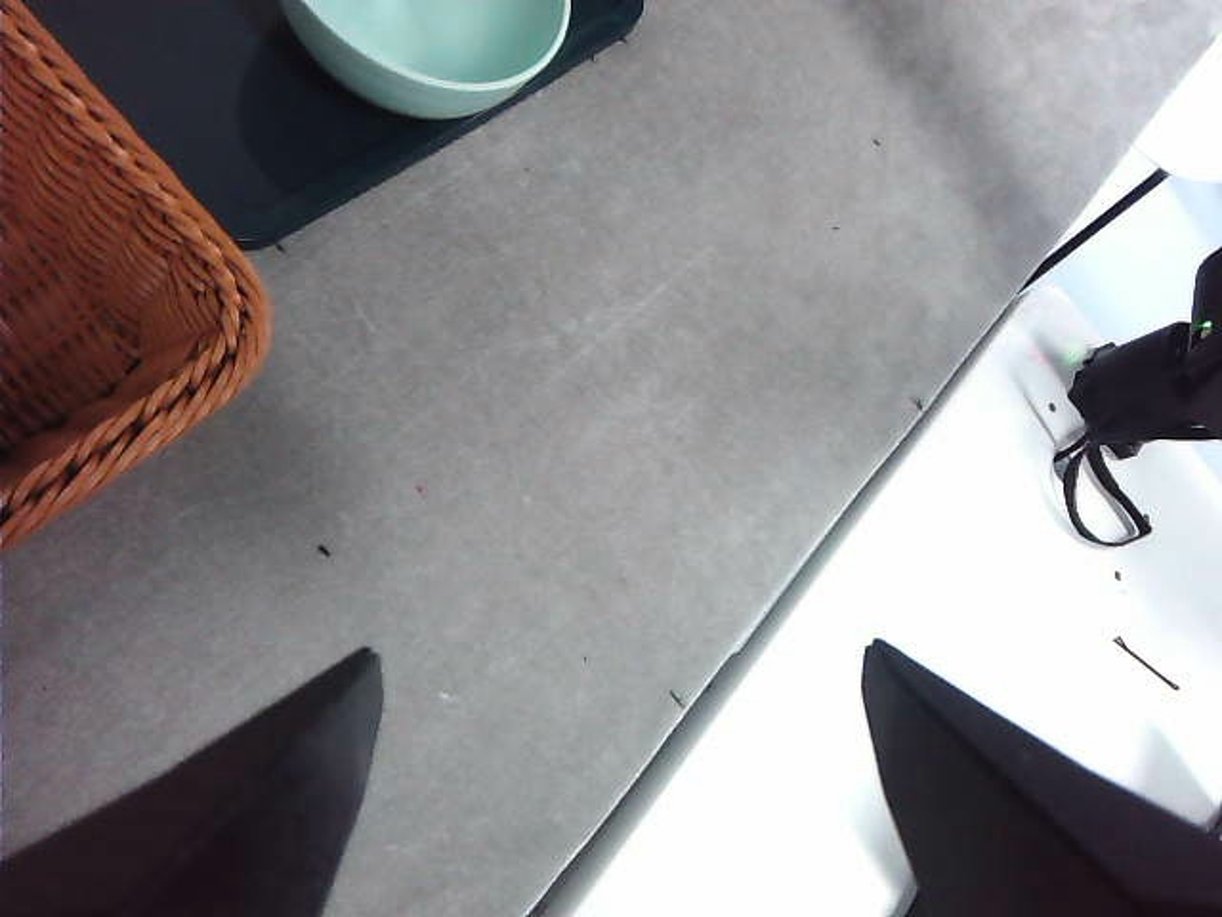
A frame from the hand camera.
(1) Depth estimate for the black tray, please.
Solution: 352 mm.
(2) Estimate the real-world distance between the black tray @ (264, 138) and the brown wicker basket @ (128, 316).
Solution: 99 mm.
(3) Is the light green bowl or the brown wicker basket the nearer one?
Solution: The brown wicker basket.
